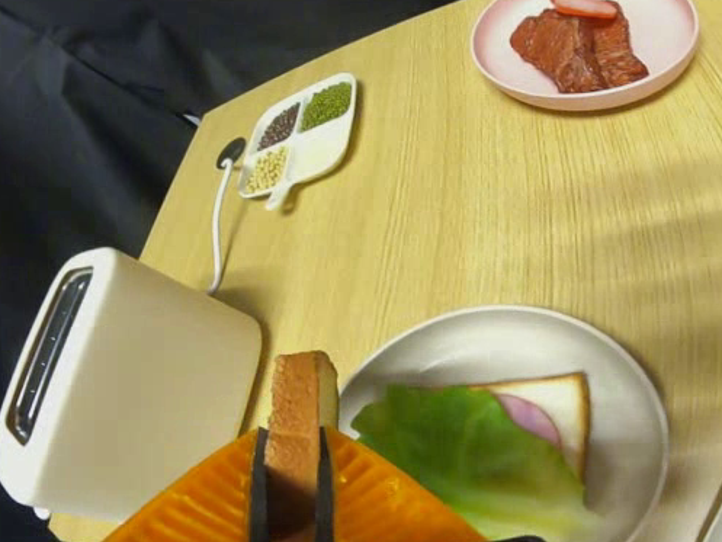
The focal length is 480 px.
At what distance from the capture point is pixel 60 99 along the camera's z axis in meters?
0.767

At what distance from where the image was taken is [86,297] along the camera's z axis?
263 mm

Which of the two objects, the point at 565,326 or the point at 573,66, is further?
the point at 573,66

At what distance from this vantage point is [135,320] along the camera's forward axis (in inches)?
11.06

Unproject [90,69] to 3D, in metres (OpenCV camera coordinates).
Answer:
(-0.548, -0.478, 0.786)

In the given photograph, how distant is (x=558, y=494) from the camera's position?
0.186 metres

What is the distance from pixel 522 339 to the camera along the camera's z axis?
25.0cm

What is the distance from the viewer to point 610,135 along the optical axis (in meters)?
0.284

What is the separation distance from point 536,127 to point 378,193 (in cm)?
14.6

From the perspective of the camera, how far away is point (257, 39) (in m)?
0.706

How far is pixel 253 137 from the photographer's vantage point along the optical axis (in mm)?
549

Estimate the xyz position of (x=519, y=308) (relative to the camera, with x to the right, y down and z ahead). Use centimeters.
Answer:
(8.4, 2.4, 24.3)

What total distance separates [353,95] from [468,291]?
0.278 metres

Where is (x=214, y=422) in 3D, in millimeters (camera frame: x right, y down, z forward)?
(-103, 128, 321)

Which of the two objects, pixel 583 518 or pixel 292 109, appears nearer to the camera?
pixel 583 518

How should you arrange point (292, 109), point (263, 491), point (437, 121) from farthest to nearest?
1. point (292, 109)
2. point (437, 121)
3. point (263, 491)

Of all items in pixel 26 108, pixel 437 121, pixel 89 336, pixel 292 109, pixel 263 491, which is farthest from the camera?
pixel 26 108

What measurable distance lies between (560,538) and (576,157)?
0.263m

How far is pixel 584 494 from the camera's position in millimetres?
191

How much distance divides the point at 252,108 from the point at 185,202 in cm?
18.7

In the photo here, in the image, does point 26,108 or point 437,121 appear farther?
point 26,108

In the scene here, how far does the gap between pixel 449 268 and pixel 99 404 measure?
0.820ft

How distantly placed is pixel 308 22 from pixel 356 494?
745 mm
